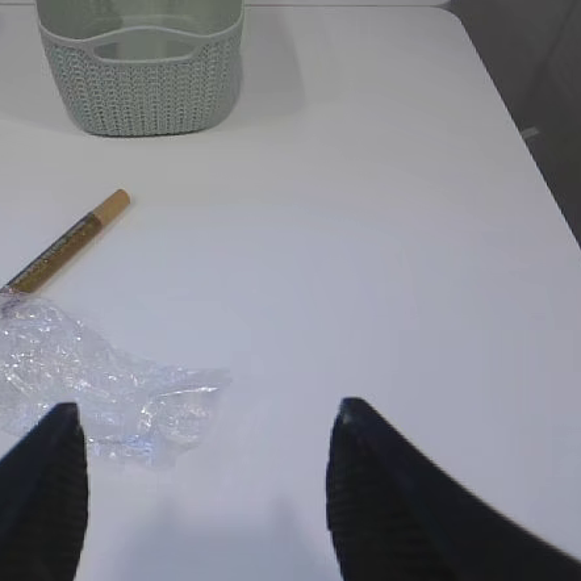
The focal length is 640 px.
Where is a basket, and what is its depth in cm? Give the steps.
Pixel: (146, 65)
Edge pixels: (50, 65), (239, 65)
Span in the image = 239 - 50 = 189 px
Real span: about 14.0 cm
Depth = focal length * real span / span in the image = 640 * 14.0 / 189 = 47.4 cm
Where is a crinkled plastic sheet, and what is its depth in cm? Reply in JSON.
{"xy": [20, 358], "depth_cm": 39.2}
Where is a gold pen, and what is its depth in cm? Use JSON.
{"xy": [84, 230], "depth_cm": 44.5}
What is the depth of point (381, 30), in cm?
62.5
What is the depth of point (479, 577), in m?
0.067
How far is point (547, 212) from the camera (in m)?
0.479
